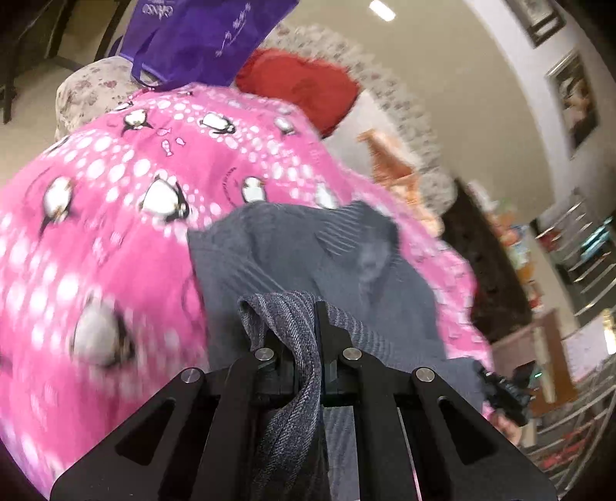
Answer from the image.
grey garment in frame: Yes.
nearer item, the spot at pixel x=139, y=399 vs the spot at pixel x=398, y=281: The spot at pixel x=139, y=399.
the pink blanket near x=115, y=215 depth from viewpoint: 15.2 cm.
